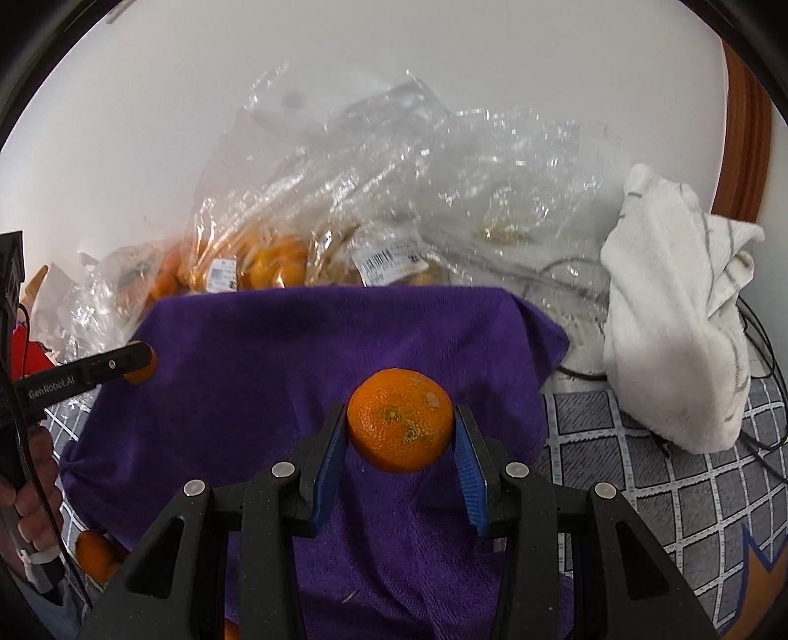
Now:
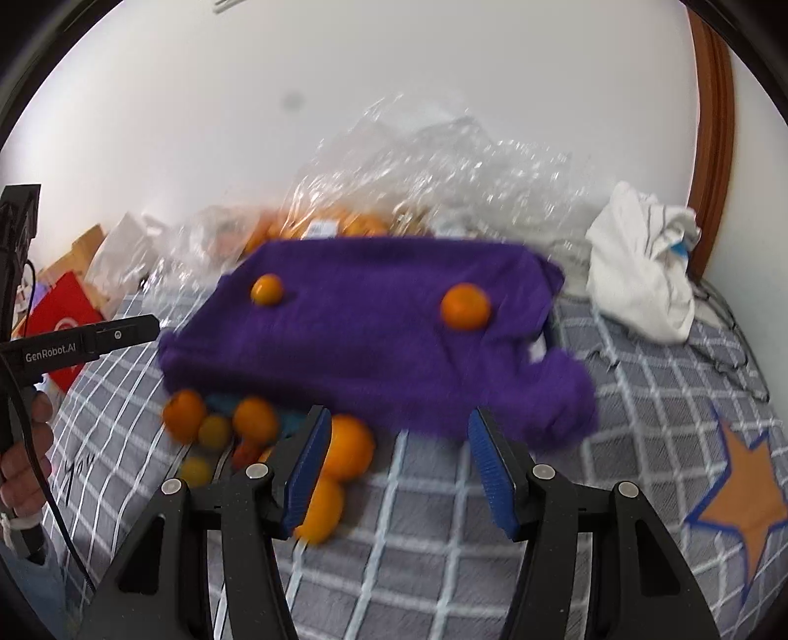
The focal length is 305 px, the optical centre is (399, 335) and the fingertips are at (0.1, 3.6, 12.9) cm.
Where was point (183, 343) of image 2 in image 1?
[79, 467]
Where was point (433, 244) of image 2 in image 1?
[356, 297]
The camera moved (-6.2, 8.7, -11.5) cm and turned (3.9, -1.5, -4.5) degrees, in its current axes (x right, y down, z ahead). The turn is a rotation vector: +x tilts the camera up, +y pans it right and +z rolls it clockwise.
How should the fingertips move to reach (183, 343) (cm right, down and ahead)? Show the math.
Same point in image 1: (79, 467)
Lens distortion: too large to triangulate
Depth ≈ 23.3 cm
Right of the camera ≈ -20.2 cm
Down from the camera ≈ 0.8 cm
Offset = (right, down, depth) - fingertips = (-20.2, 0.8, 23.3) - (0.1, 3.6, 12.9) = (-20.3, -2.8, 10.4) cm
Between the fingers? no
